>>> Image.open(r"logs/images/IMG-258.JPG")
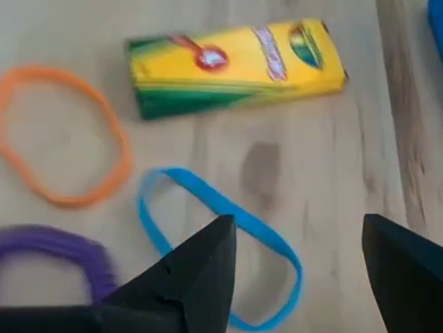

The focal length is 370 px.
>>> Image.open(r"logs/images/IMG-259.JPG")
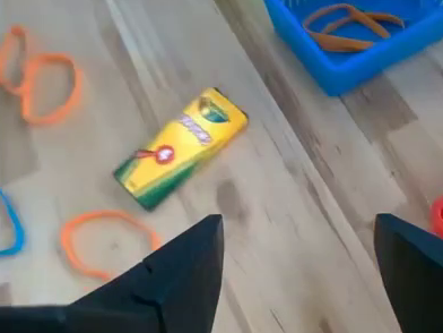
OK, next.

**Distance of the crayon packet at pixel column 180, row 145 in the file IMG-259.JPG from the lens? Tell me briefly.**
It's 26.1 centimetres away.

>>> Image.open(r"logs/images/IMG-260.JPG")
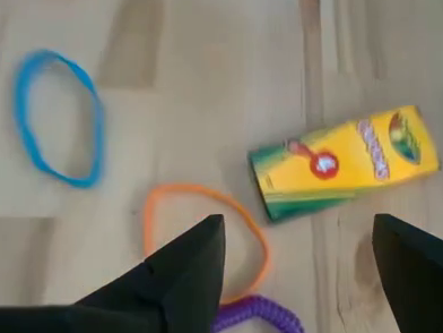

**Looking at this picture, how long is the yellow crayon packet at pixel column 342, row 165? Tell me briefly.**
I'd say 9.6 centimetres.

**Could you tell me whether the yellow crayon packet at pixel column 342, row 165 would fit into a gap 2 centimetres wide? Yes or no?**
no

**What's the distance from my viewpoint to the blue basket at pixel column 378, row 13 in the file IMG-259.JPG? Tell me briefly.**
Approximately 30.2 centimetres.

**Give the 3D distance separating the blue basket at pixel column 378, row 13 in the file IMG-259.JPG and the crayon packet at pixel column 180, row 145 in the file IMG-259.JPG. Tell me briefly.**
It's about 19.4 centimetres.

